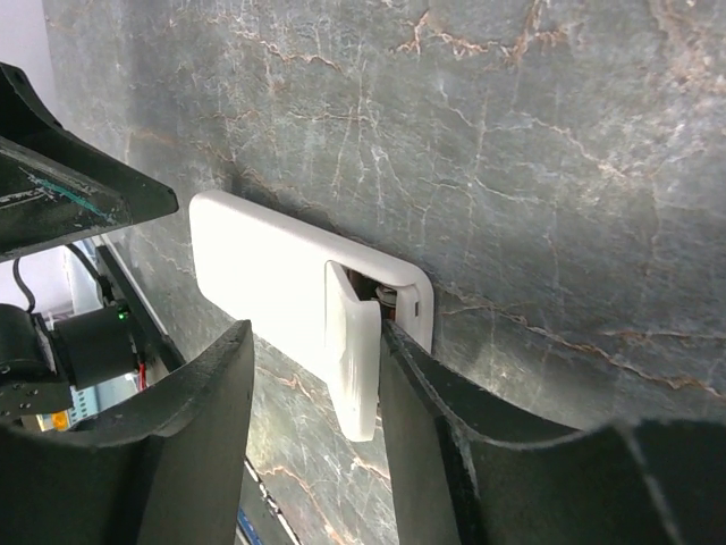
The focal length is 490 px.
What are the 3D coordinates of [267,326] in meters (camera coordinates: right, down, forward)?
(-0.039, 0.022, 0.198)

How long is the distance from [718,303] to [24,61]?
63.6 cm

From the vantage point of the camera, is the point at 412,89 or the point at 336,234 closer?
the point at 412,89

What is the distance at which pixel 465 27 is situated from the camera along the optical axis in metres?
0.121

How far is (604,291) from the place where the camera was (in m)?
0.112

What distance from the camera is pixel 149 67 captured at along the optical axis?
271mm

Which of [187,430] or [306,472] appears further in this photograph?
[306,472]

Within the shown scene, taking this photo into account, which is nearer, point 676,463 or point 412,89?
point 676,463

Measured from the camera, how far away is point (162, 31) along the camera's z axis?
0.806 ft

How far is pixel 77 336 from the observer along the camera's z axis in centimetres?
37.8

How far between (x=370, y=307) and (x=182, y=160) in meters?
0.183

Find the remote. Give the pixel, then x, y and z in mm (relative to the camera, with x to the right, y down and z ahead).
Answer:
(268, 267), at (-37, -2, 188)

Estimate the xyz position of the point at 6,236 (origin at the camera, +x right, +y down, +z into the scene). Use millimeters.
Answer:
(-150, -15, 193)

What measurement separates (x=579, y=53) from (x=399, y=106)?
2.01 inches

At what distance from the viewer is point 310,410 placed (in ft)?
0.757

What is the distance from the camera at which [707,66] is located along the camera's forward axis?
0.293 ft

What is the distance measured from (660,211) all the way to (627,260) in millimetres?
12

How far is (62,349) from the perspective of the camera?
36.9cm
